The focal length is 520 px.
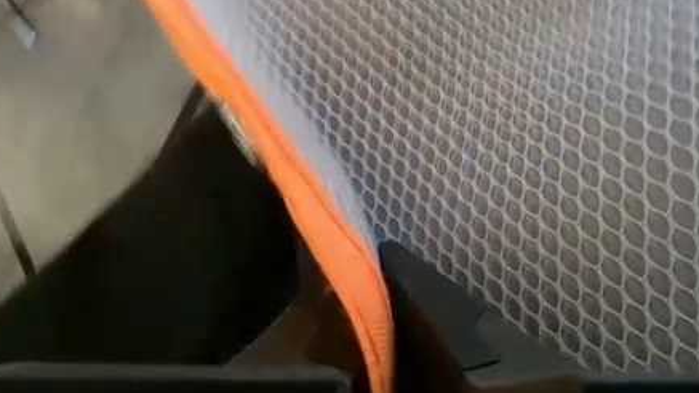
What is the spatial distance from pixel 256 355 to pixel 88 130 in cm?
212.7

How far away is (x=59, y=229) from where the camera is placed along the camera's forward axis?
1.895 metres

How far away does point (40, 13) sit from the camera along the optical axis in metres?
2.398

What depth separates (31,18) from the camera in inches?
96.98

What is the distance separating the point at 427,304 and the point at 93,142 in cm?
206.1

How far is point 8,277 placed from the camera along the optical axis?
203.7 cm

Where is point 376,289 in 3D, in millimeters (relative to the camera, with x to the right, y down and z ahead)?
(4, 16, 87)

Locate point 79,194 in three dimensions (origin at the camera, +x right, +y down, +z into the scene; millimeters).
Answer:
(-1014, -9, 1868)

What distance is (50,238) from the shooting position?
1.929 metres

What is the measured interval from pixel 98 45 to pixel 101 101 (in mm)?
275

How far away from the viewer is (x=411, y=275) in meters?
0.089

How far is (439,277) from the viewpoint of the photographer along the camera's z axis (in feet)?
0.291

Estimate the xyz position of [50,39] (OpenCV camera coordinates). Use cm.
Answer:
(-138.8, -73.1, 227.9)

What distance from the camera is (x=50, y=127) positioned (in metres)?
2.107

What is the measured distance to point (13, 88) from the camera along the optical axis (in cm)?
239.7

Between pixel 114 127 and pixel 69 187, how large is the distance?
32.7cm
